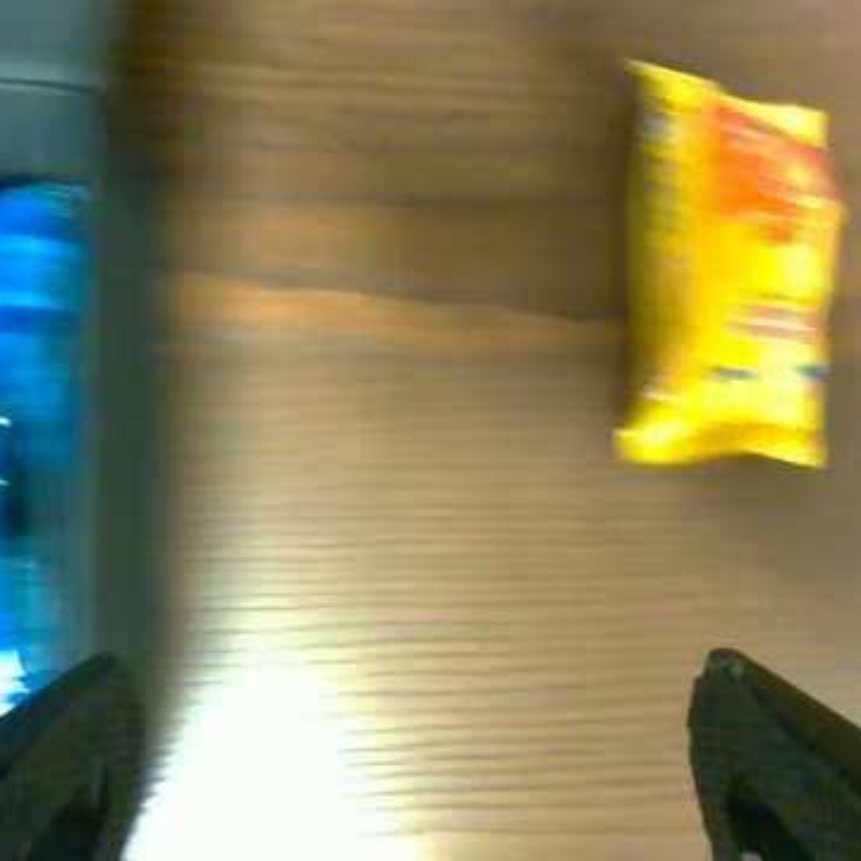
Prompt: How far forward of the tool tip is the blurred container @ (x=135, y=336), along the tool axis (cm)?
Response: 15 cm

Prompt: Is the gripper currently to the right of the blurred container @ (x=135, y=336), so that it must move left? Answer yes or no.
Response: Yes

